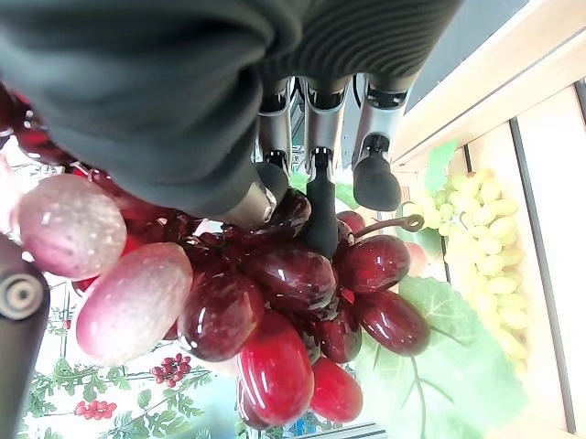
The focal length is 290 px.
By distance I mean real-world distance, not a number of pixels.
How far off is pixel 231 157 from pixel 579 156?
1.207ft

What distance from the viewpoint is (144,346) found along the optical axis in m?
0.078

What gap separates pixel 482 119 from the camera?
1.160 ft

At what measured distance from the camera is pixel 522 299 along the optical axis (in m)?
0.313

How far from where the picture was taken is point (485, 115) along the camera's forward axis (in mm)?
346

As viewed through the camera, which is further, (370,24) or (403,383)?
(403,383)

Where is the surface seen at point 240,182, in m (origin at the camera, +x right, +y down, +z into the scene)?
(-0.010, -0.013, 0.071)

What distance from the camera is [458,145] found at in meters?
0.429

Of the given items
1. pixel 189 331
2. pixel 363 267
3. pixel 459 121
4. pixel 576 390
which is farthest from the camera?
pixel 459 121

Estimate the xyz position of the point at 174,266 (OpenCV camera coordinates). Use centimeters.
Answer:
(-3.1, 0.9, 8.4)

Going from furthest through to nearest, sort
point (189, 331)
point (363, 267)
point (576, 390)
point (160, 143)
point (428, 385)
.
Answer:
1. point (576, 390)
2. point (428, 385)
3. point (363, 267)
4. point (189, 331)
5. point (160, 143)

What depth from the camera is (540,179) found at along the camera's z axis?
30.7 cm

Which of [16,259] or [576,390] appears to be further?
[576,390]

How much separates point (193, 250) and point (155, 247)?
0.037 ft

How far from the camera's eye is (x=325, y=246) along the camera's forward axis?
0.106m

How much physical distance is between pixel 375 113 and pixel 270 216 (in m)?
0.059

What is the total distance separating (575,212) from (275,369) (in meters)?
0.349

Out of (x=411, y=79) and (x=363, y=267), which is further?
(x=363, y=267)

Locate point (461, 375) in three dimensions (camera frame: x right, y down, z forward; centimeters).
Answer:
(8.4, 6.5, 13.2)

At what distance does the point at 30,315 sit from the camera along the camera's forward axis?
0.258ft

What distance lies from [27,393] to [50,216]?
0.046 m

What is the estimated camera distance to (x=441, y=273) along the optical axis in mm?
433

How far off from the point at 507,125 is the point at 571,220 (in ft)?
0.465
